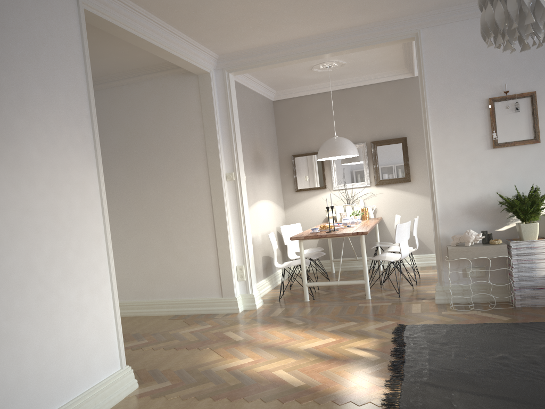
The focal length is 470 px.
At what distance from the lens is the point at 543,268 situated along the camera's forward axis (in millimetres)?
4139

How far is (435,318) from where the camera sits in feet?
13.6

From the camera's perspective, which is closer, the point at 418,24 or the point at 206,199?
the point at 418,24

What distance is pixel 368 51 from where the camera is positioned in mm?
5547

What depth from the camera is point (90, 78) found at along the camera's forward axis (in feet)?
10.3

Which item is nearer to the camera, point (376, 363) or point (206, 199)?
point (376, 363)

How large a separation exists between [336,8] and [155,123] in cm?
237

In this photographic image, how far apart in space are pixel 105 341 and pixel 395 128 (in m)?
5.05

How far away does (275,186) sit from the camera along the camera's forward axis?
6.95m

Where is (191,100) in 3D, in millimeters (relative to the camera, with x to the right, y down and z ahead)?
(-890, -1223, 5175)

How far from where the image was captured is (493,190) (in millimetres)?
4448

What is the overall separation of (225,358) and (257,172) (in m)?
3.04

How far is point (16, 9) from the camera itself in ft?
8.60

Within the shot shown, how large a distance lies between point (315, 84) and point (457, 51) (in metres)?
2.72

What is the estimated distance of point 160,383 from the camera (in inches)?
131

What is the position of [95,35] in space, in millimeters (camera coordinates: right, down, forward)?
(-1554, -1545, 4144)

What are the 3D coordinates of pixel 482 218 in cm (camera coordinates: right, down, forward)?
(200, 6, 449)

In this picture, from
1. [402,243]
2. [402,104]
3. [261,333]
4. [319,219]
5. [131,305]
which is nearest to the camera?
[261,333]

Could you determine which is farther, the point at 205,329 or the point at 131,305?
the point at 131,305

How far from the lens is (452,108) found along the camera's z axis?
14.8 feet

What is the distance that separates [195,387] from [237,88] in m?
3.79

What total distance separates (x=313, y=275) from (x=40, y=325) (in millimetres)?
4752

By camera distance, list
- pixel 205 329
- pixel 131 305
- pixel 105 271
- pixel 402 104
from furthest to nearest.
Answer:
pixel 402 104, pixel 131 305, pixel 205 329, pixel 105 271
